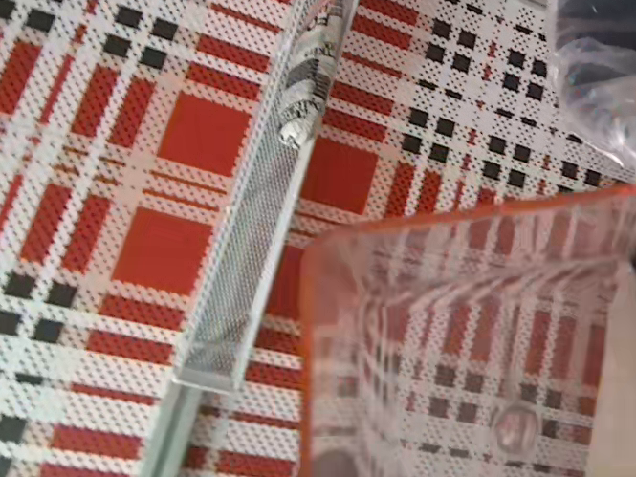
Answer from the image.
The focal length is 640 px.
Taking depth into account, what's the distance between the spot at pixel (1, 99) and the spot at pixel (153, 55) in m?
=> Approximately 0.134 m.
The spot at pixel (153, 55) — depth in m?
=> 0.739 m.
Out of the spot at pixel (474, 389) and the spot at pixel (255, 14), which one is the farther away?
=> It's the spot at pixel (255, 14).
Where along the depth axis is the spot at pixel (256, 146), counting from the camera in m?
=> Maybe 0.673 m.
